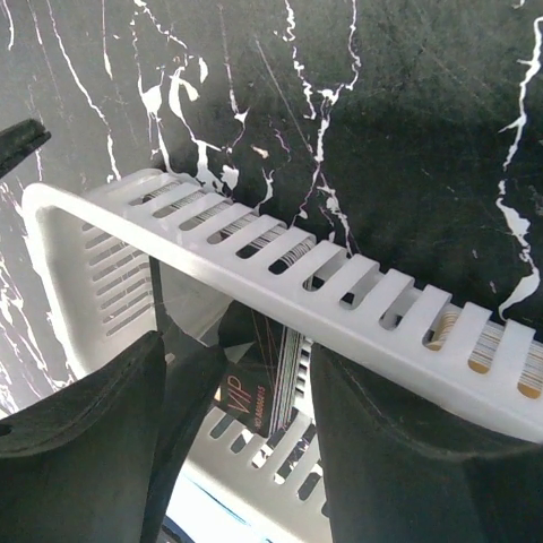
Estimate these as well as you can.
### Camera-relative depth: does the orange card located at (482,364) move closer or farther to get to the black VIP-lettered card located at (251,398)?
farther

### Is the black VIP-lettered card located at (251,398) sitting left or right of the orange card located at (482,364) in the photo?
left

